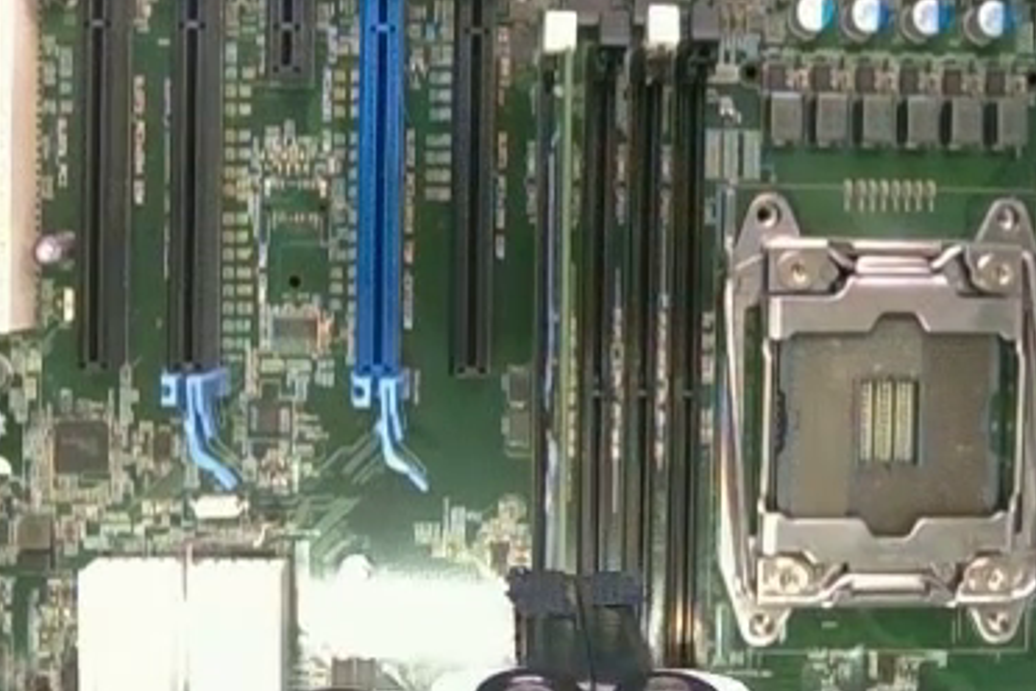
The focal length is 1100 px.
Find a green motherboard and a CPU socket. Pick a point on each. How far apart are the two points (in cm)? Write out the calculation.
Green motherboard: at (552, 430), depth ~ 24.9 cm
CPU socket: at (887, 438), depth ~ 25.1 cm
Gap across the image ~ 7.7 cm
Depth gap = 25.1 - 24.9 = 0.2 cm
Distance = sqrt(gap across the image**2 + depth gap**2) = sqrt(7.7**2 + 0.2**2) = 7.7 cm
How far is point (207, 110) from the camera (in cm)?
24.3
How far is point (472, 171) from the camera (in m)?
0.246
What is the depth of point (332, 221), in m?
0.248
